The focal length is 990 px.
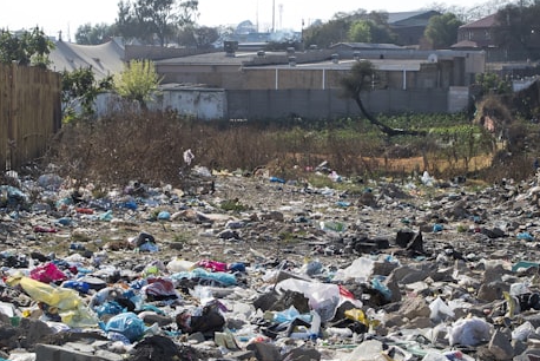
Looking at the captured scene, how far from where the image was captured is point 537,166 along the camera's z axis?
1858 cm

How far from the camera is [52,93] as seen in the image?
68.2ft

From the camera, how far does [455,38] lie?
255 feet

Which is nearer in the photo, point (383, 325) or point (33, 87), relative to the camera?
point (383, 325)

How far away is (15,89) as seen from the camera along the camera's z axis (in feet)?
52.0

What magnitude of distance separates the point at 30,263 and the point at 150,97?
26314 millimetres

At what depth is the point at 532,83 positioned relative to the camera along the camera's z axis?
1478 inches

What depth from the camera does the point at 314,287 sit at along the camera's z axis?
23.6ft

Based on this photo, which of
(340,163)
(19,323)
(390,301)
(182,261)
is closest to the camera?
(19,323)

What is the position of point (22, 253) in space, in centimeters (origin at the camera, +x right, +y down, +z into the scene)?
(-224, 66, 913)

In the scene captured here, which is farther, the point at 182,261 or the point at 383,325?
the point at 182,261

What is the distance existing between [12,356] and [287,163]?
15995 millimetres

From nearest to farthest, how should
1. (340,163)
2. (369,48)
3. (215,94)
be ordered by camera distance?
(340,163) < (215,94) < (369,48)

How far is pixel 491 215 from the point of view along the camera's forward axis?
13.7 m

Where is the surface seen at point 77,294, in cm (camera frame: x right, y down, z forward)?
(-133, 79, 695)

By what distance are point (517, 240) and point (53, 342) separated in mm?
6865

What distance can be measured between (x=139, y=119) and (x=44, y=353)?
12632 millimetres

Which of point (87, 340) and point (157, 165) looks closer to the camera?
point (87, 340)

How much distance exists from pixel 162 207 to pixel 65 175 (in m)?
2.84

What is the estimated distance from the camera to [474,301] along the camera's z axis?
736 centimetres

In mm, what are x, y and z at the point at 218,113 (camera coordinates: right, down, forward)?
(-1964, -2573, 38319)

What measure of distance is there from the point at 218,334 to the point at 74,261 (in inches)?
119

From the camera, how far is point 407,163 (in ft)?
75.2
